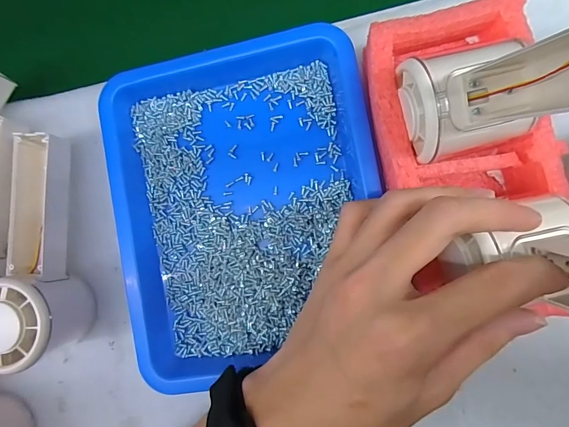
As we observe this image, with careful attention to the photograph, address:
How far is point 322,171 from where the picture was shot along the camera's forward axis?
253mm

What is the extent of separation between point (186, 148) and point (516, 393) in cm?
27.3

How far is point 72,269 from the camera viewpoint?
0.843 ft

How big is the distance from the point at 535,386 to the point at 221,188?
24.1 cm

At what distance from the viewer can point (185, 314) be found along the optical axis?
0.256 meters

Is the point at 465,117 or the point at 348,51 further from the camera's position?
the point at 348,51

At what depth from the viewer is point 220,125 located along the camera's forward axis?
0.259 metres

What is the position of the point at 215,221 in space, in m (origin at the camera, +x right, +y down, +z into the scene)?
(-0.049, 0.006, 0.255)

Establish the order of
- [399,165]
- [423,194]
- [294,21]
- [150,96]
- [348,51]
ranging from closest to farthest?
[423,194] < [399,165] < [348,51] < [150,96] < [294,21]

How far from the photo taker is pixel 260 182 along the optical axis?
0.256m

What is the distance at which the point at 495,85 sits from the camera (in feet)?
0.598

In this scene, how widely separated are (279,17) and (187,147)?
19.92 inches

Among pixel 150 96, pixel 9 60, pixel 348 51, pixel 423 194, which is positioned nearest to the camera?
pixel 423 194

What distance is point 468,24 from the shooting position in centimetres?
21.3

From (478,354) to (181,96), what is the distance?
9.36 inches

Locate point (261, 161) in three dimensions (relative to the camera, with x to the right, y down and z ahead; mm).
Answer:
(-17, -37, 257)

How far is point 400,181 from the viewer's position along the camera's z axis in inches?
8.20

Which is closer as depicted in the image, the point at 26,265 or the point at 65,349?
the point at 26,265

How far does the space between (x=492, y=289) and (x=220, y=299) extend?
0.547 feet

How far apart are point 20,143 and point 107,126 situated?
5.9 cm

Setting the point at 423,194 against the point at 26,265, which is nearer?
the point at 423,194

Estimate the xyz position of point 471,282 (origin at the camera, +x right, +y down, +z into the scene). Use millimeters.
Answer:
(71, 26, 143)

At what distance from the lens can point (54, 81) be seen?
50.9 cm
